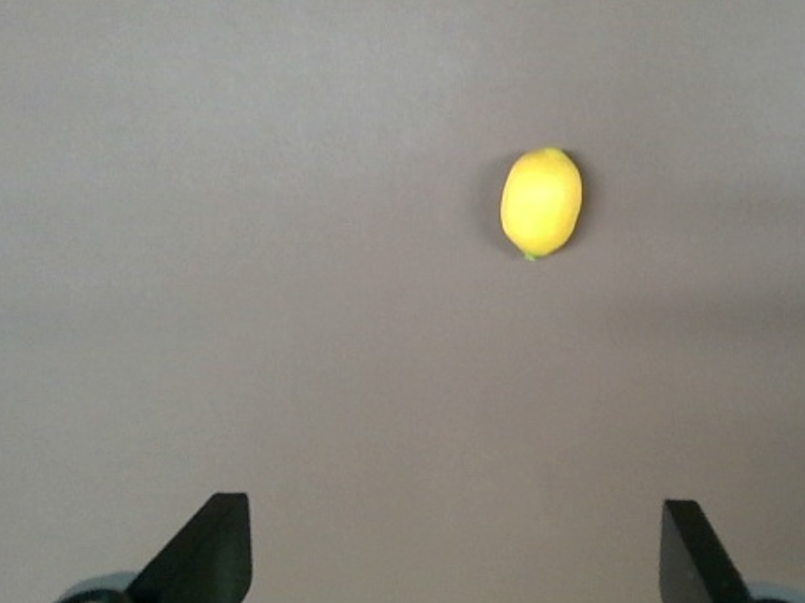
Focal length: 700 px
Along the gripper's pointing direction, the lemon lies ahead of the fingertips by 38 cm.
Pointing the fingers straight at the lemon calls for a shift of 4 cm right and 9 cm up.
